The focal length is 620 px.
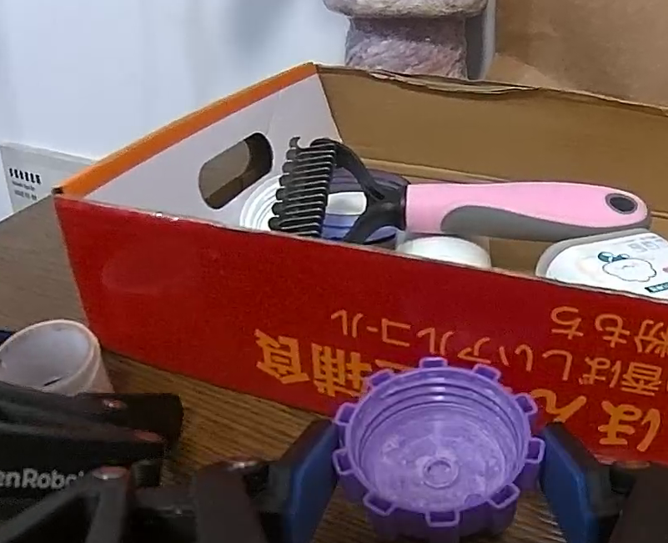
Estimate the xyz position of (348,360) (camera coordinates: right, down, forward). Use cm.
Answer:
(0.4, 2.8, 19.1)

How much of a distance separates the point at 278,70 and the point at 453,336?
56.7cm

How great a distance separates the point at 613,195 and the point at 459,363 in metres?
0.136

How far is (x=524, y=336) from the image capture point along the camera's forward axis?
0.160 m

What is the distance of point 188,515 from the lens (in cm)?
9.0

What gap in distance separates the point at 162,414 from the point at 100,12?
0.792m

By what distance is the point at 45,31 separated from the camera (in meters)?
0.885

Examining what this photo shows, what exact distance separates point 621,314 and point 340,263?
0.252 feet

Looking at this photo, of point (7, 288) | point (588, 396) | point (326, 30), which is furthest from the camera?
point (326, 30)

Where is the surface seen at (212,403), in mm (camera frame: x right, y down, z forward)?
(-45, 47, 220)

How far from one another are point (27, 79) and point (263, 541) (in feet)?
3.624

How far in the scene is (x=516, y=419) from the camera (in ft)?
0.469

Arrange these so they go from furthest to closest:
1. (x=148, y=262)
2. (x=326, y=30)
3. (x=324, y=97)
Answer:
(x=326, y=30) > (x=324, y=97) > (x=148, y=262)

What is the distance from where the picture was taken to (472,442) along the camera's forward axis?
0.474 ft

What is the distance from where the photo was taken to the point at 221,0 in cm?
67.4

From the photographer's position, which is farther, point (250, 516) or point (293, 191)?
point (293, 191)

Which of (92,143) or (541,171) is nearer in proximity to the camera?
(541,171)

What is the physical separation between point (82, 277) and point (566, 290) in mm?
178

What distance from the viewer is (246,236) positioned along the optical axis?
18.2 centimetres

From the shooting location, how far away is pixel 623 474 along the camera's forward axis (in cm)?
9.2

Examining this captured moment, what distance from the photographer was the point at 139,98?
0.820m

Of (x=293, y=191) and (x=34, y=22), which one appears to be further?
(x=34, y=22)

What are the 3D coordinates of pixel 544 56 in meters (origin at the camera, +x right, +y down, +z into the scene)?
(0.160, -0.171, 0.446)
